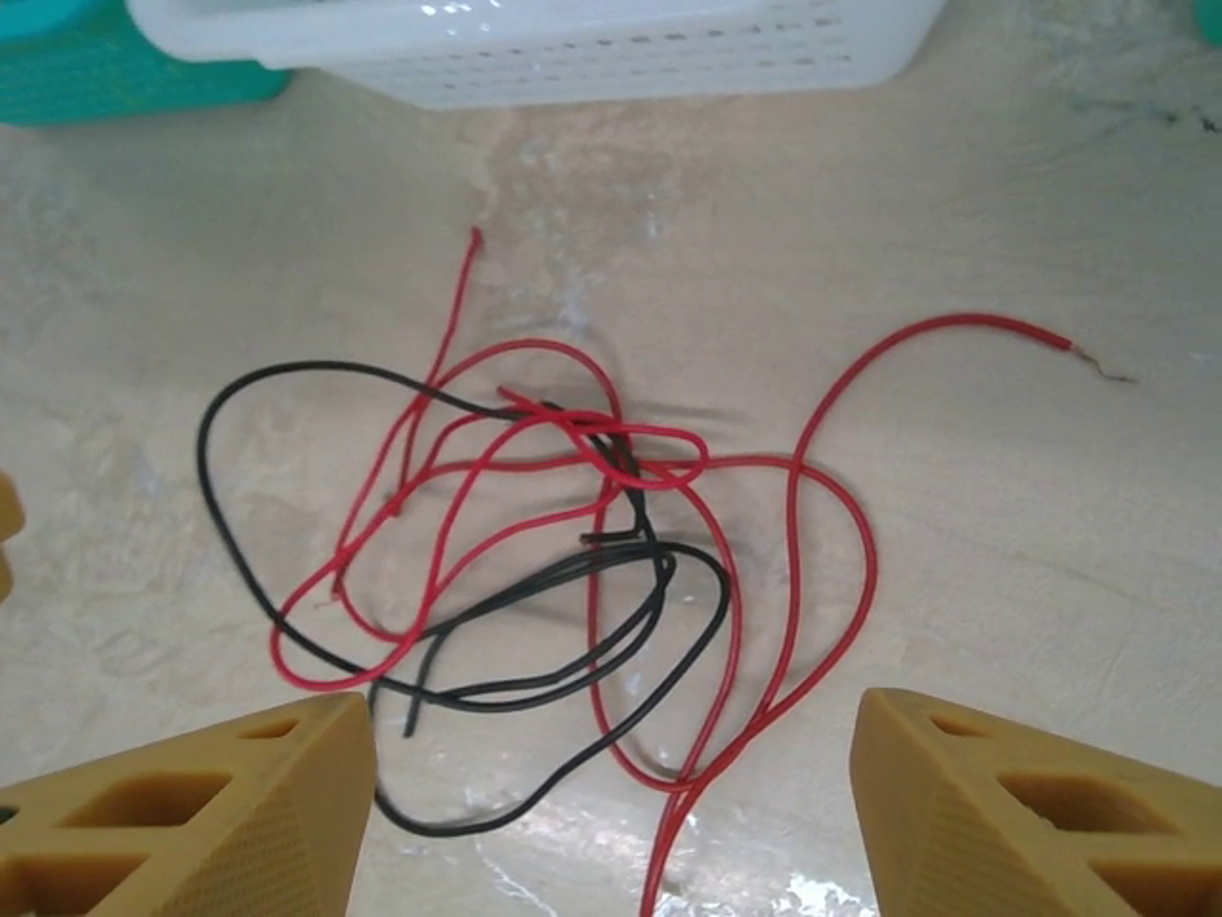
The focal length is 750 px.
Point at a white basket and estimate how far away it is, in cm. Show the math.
Pixel: (524, 65)
Edge pixels: (172, 54), (913, 54)
Span in the image = 913 - 172 = 741 px
Actual span ≈ 22.2 cm
Depth = focal length * actual span / span in the image = 750 * 22.2 / 741 = 22.5 cm
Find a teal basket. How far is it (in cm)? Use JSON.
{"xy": [79, 62], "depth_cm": 29.2}
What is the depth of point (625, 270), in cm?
27.4
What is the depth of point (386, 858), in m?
0.28
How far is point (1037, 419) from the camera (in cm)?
22.1
